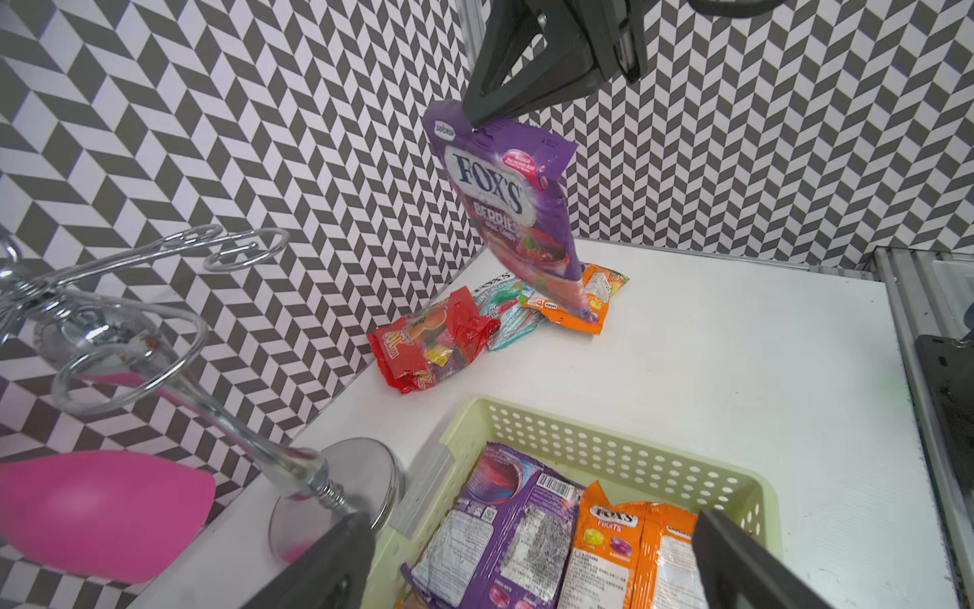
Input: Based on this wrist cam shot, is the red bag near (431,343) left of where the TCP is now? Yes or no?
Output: yes
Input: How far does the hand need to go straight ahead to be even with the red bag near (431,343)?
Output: Roughly 35.6cm ahead of the tips.
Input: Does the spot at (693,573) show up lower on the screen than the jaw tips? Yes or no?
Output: Yes.
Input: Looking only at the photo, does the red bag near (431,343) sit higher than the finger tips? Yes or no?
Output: Yes.
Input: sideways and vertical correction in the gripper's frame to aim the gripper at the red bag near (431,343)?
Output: It's 11.8cm to the left and 15.0cm down.
